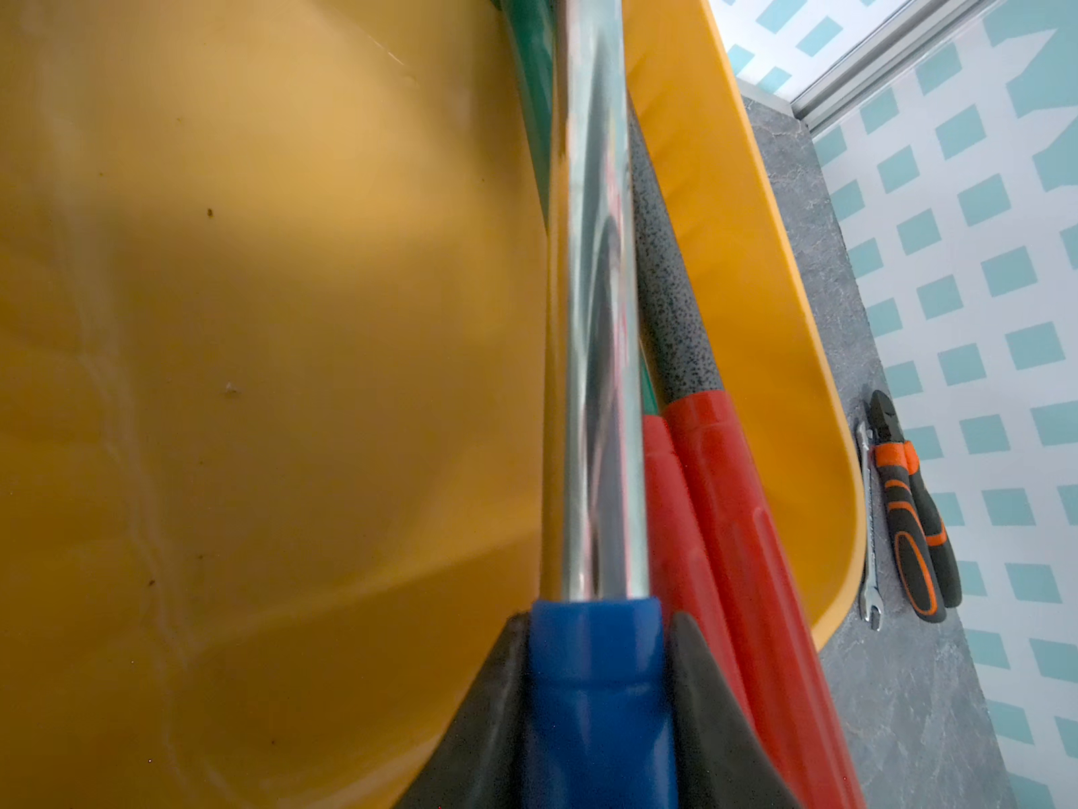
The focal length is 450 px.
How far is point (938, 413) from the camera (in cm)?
43.0
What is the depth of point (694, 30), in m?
0.22
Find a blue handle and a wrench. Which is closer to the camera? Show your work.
Blue handle: at (599, 720), depth ≈ 7.3 cm
Wrench: at (868, 611), depth ≈ 29.9 cm
Comparison: 7.3 < 29.9
Closer: blue handle
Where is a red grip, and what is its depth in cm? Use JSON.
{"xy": [796, 720], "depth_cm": 10.9}
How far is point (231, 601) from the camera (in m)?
0.12
